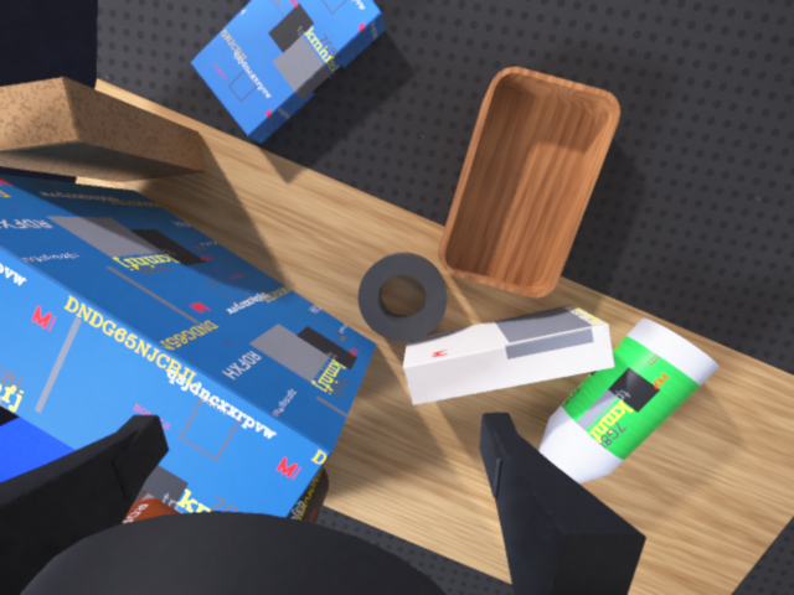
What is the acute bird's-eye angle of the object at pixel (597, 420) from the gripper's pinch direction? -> Approximately 54 degrees.
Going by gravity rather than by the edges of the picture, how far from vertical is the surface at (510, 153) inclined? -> Approximately 90 degrees.
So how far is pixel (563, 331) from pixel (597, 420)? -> Approximately 2.5 inches.
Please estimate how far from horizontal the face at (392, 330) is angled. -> Approximately 0 degrees.
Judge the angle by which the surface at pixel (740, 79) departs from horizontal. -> Approximately 0 degrees.
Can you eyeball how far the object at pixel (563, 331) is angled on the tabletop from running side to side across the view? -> Approximately 14 degrees.
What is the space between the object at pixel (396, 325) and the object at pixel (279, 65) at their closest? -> Approximately 4.3 inches.
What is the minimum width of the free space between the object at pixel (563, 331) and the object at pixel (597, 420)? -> Approximately 0.5 inches.
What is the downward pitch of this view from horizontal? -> Approximately 78 degrees.
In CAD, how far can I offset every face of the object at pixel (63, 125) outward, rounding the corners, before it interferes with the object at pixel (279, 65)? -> Approximately 1.1 inches.
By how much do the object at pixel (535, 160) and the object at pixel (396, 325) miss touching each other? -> Approximately 0.2 inches.
